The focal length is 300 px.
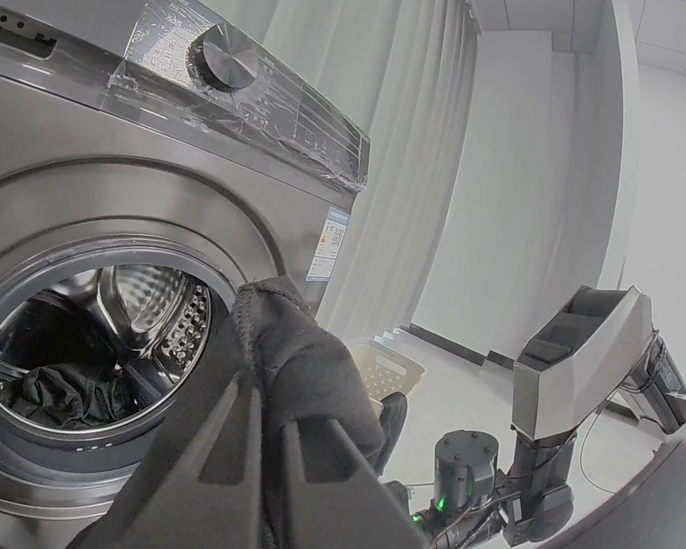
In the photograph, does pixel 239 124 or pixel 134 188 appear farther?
pixel 239 124

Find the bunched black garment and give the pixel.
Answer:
(299, 358)

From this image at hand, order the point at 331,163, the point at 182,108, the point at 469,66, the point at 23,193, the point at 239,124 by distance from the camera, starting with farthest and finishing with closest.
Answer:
the point at 469,66
the point at 331,163
the point at 239,124
the point at 182,108
the point at 23,193

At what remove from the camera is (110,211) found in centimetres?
18.1

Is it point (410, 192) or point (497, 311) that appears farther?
point (497, 311)

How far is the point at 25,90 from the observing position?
88mm

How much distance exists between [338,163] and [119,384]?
1.638ft

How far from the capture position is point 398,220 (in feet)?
5.547

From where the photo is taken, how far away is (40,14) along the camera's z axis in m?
0.069

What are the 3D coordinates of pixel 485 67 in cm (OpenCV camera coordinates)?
(147.3, -184.1, 236.4)

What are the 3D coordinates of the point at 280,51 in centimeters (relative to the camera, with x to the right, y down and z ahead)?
(-14.5, -61.2, 66.4)

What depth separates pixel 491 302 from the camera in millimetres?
2423

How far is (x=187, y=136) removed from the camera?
19.8cm

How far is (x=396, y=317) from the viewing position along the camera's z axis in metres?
2.305

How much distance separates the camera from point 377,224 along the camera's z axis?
58.06 inches

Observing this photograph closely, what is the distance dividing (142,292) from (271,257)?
1.190 ft

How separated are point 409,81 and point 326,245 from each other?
133.2cm

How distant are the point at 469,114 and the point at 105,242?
9.874 feet
